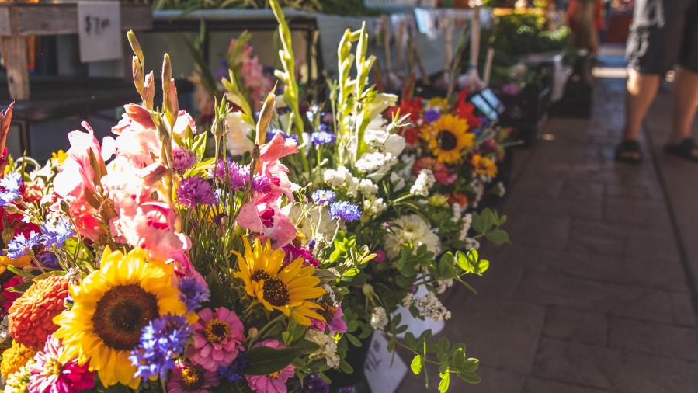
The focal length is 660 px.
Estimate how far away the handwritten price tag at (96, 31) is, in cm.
242.8
